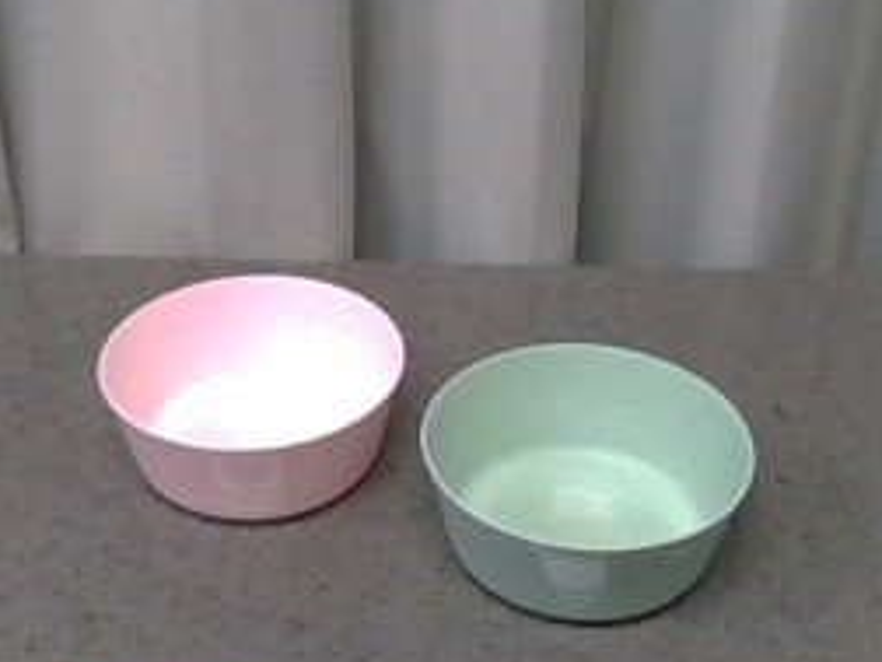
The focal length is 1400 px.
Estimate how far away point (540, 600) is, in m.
0.481
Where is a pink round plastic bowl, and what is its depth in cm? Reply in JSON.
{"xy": [243, 383], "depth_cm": 60.1}
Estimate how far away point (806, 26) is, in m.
0.659
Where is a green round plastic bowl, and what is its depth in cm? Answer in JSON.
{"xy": [586, 467], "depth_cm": 55.0}
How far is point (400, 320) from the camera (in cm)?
66.2
